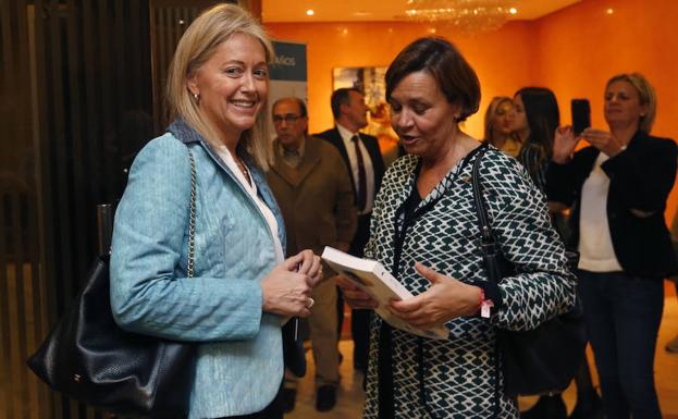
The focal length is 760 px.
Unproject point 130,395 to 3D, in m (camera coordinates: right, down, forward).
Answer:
(-0.40, 0.36, 1.46)

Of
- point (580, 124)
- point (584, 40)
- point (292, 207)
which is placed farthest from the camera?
point (584, 40)

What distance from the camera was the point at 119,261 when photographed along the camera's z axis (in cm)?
143

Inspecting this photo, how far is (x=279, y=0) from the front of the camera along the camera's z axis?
8984mm

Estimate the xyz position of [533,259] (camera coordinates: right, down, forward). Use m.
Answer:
(0.46, 0.12, 1.80)

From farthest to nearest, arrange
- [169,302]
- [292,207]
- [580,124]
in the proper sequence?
[292,207] > [580,124] > [169,302]

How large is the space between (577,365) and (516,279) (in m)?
0.30

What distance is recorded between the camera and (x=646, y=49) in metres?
7.76

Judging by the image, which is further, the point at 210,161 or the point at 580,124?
the point at 580,124

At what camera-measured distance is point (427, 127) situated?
190 centimetres

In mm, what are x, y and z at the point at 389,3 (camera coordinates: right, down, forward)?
(619, -2544, 9359)

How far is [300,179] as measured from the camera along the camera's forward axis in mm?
4793

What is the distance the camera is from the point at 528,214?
5.93 ft

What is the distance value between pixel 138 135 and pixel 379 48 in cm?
828

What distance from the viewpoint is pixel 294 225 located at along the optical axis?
477 cm

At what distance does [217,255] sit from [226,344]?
187mm

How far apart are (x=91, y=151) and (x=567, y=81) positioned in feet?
26.8

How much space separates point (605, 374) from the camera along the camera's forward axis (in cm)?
348

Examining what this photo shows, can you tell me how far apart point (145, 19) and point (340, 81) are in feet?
26.3

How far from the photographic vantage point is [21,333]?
262 centimetres

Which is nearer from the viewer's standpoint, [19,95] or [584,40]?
[19,95]

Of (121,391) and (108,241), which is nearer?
(121,391)

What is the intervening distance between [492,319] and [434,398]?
265 mm
